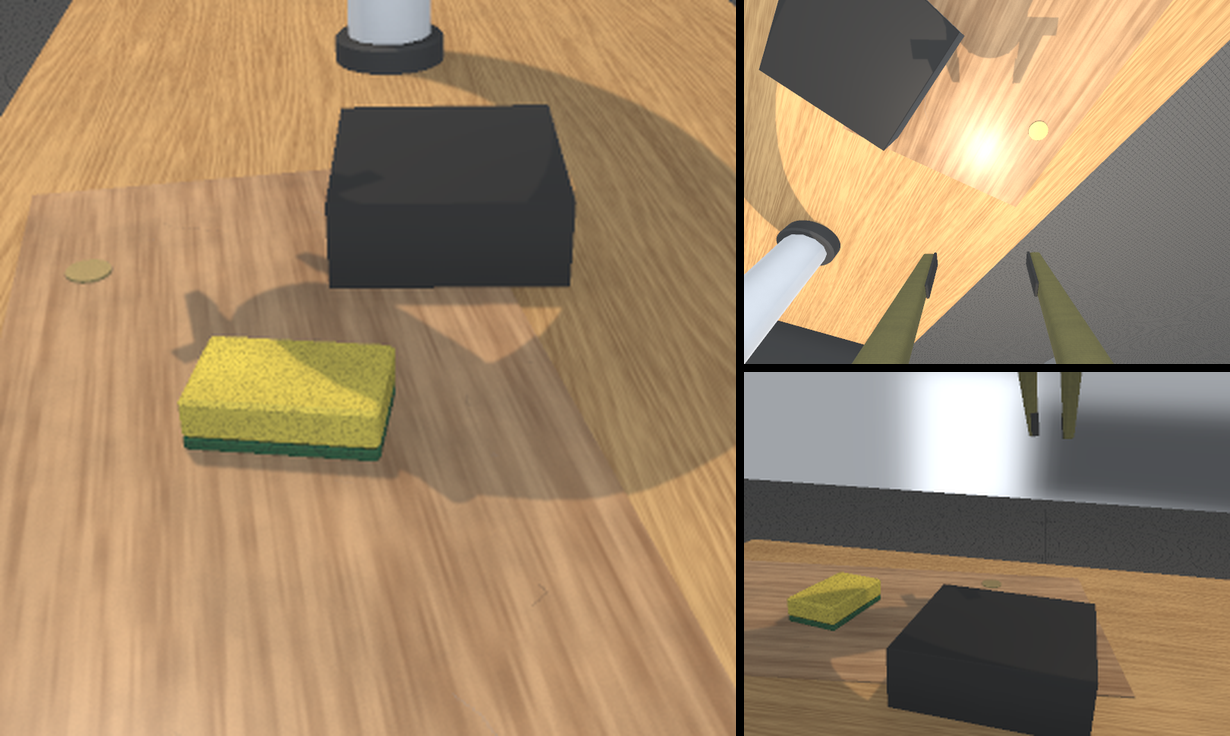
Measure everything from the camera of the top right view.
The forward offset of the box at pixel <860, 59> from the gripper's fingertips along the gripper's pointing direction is 12cm.
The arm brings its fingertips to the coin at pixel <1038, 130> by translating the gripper 7cm to the right, 5cm up and 18cm forward.
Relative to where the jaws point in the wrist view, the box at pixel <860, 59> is 12cm up.
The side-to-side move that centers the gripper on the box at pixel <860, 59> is 11cm to the left.
